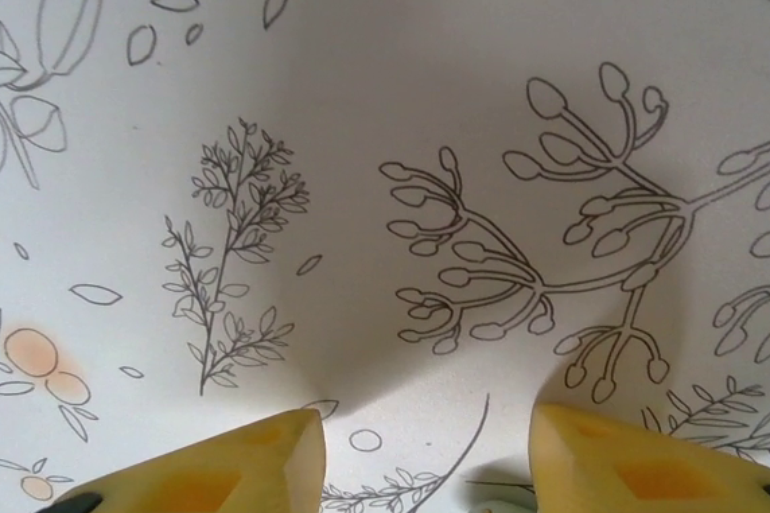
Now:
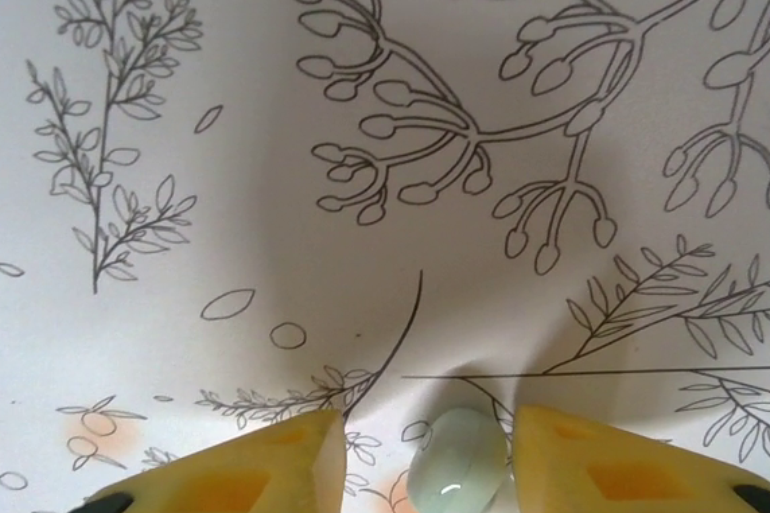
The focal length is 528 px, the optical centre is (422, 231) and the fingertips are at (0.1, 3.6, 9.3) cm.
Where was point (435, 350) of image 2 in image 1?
[498, 461]
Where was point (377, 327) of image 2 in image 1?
[446, 438]
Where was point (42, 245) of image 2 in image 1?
[161, 355]
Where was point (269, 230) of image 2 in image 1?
[355, 354]
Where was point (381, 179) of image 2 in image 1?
[455, 318]
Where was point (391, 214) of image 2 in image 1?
[462, 347]
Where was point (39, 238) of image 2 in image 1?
[159, 349]
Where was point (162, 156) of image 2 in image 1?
[267, 292]
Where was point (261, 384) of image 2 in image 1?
[338, 479]
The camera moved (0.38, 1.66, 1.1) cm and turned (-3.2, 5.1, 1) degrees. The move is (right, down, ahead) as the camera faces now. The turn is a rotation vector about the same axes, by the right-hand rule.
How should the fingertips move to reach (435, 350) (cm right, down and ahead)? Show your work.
In image 1: (498, 461)
Lens distortion: small
With the camera's turn undone = (498, 461) rotated by (3.2, -5.1, -1) degrees = (453, 424)
Shift in y = 424 - 350 = 74 px
Pixels from centre = 424 - 231 = 193 px
Depth = (focal length × move down - pixels from centre × move ahead) / shift = (528 × 1.66 - 193 × 1.1) / 74 = (876.48 - 212.3) / 74 = 664.18 / 74 = 9.0 cm
Right of the camera = (x - centre x) × depth / focal length = (435 - 422) × 9.0 / 528 = 0.2 cm
Down from the camera = (y - centre y) × depth / focal length = (350 - 231) × 9.0 / 528 = 2.0 cm
Offset = (right, down, depth) - fingertips = (0.2, 2.0, 9.0) - (0.1, 3.6, 9.3) = (0.1, -1.6, -0.3) cm
Would the fingertips close on that exact spot? maybe
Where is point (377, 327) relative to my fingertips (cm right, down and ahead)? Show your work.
In image 1: (446, 438)
Lens distortion: small
With the camera's turn undone = (446, 438) rotated by (3.2, -5.1, -1) degrees = (402, 405)
Shift in y = 405 - 327 = 78 px
Pixels from centre = 405 - 231 = 174 px
Depth = (focal length × move down - pixels from centre × move ahead) / shift = (528 × 1.66 - 174 × 1.1) / 78 = (876.48 - 191.4) / 78 = 685.08 / 78 = 8.8 cm
Right of the camera = (x - centre x) × depth / focal length = (377 - 422) × 8.8 / 528 = -0.8 cm
Down from the camera = (y - centre y) × depth / focal length = (327 - 231) × 8.8 / 528 = 1.6 cm
Offset = (right, down, depth) - fingertips = (-0.8, 1.6, 8.8) - (0.1, 3.6, 9.3) = (-0.9, -2.0, -0.5) cm
Would the fingertips close on that exact spot? no
